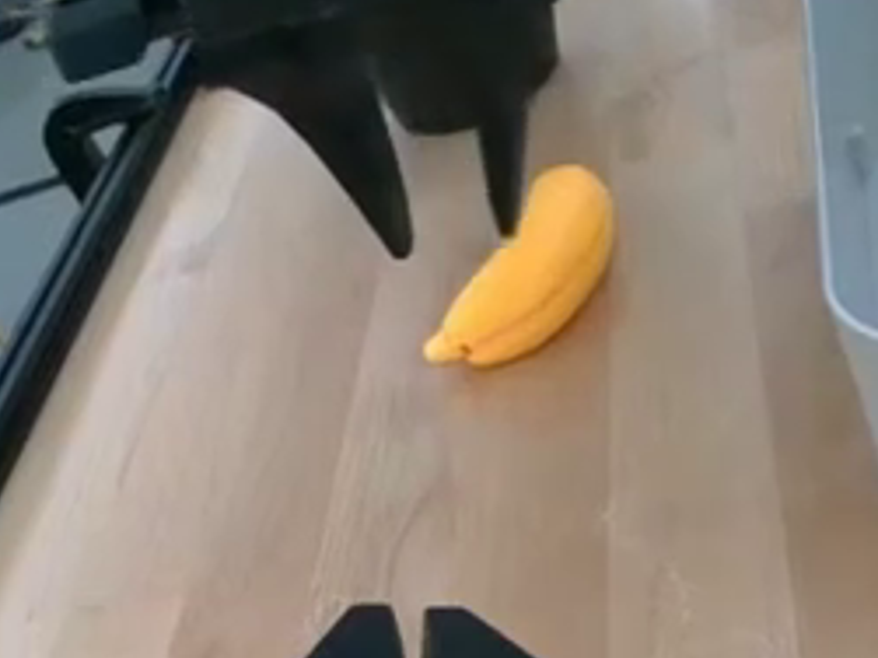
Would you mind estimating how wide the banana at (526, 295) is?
~33mm.

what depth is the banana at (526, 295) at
~377mm.

